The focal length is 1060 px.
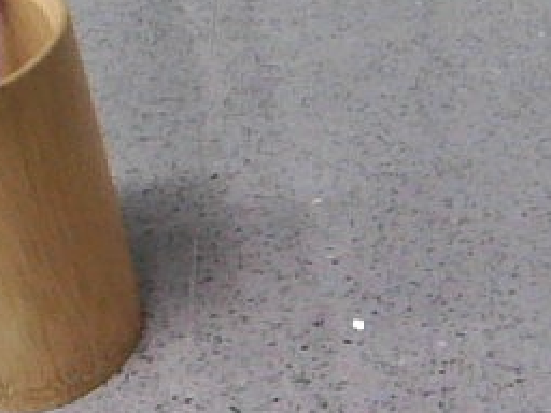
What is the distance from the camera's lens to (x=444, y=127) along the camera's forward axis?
18.58 inches

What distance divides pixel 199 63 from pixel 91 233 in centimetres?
21.0

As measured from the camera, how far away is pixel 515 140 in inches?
18.15

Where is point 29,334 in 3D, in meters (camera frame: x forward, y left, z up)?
(0.338, 0.079, -0.041)

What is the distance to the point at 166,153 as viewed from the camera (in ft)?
1.558

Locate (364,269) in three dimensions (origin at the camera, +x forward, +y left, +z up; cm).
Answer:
(40.7, -3.5, -2.5)

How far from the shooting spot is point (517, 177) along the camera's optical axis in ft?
1.450

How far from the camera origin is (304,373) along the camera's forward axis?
37.0cm

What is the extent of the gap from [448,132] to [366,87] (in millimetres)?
52

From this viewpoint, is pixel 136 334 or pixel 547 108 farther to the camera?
pixel 547 108

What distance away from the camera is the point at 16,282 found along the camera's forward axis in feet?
1.056

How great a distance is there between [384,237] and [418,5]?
0.580ft

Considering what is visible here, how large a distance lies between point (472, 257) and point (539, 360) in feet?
0.185

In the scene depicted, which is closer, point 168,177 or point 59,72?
point 59,72

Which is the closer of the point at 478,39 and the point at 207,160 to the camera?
the point at 207,160

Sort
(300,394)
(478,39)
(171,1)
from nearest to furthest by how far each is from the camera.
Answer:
(300,394) → (478,39) → (171,1)

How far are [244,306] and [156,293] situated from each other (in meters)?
0.036

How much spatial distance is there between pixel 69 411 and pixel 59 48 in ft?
0.432

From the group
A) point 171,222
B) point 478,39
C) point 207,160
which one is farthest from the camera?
point 478,39

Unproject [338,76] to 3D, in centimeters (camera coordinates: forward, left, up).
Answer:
(50.9, -3.0, 6.2)

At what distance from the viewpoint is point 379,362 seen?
37.2 cm

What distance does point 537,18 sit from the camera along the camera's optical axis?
53.4 cm

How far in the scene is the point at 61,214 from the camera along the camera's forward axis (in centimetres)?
31.8
